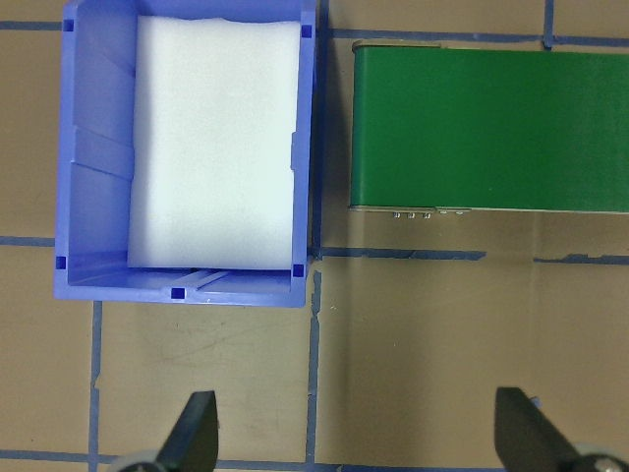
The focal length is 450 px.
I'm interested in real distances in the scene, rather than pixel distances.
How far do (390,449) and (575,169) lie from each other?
34.6 centimetres

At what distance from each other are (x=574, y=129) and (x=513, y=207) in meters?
0.092

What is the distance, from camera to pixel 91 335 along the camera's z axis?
50.5 cm

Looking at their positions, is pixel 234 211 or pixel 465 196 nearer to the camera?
pixel 465 196

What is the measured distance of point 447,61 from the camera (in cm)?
42.0

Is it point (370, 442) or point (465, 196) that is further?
point (370, 442)

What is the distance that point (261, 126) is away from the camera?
0.474 meters

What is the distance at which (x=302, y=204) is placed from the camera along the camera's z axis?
372mm

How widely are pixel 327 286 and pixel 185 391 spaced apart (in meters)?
0.197

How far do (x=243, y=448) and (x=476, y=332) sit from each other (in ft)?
0.941

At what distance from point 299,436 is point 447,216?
291 millimetres

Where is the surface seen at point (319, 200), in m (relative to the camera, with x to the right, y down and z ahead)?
(0.002, -0.040, 0.496)

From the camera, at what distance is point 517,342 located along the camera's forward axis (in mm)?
495

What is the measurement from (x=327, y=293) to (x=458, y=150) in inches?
7.91

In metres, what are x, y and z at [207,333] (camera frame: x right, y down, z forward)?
(-0.122, 0.108, 0.502)

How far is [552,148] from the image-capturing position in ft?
1.381

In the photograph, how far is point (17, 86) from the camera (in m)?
0.501

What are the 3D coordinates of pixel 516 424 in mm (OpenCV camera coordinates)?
(55, 52, 126)

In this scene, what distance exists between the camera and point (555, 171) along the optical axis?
1.381ft

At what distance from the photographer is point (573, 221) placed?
0.491 m
